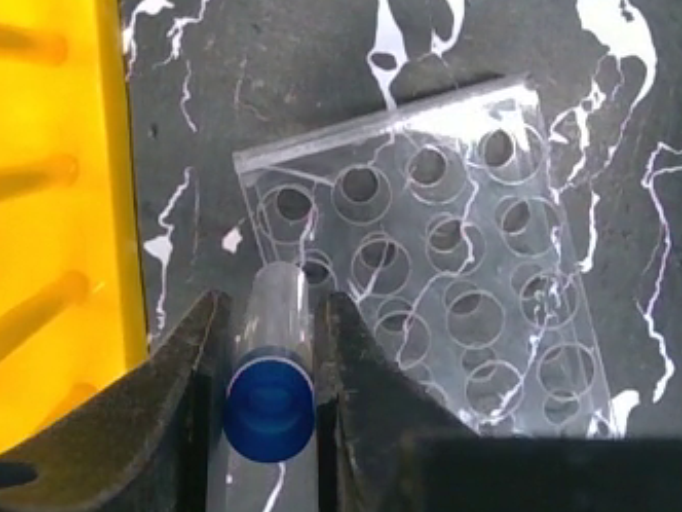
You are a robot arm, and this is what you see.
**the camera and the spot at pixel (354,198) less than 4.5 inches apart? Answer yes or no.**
No

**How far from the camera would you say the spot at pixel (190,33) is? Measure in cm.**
24 centimeters

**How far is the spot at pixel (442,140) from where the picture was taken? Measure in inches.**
10 inches

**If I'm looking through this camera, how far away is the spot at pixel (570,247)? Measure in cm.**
25 centimeters

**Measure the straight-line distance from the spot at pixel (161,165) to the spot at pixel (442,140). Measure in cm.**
8 centimeters

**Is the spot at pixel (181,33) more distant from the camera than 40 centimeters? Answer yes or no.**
No

